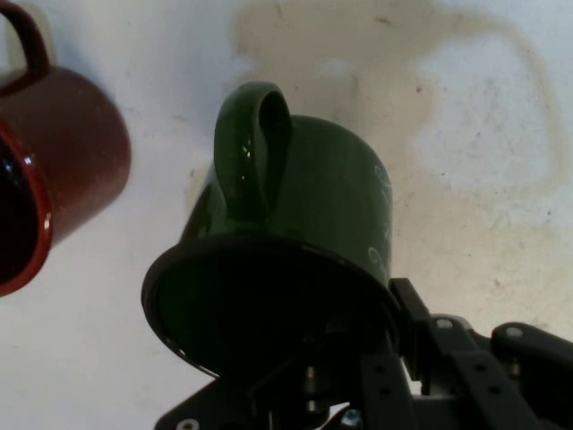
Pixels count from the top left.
Prompt: Which is the closer of the two, the spot at <132, 339> or the spot at <86, 106>?
Response: the spot at <86, 106>

Prompt: What's the range from the camera to the spot at <98, 70>?
Response: 11 inches

Prompt: Depth estimate for the spot at <546, 291>, please.
Response: 11 inches

Prompt: distance camera the spot at <148, 191>
Response: 12 inches

Prompt: Tell me the distance from the viewpoint to the spot at <150, 173>.
Response: 12 inches

Prompt: At what distance from the camera does the spot at <470, 290> appear?
Response: 11 inches

Prompt: dist the spot at <150, 173> to the spot at <470, 290>?
Response: 7 inches

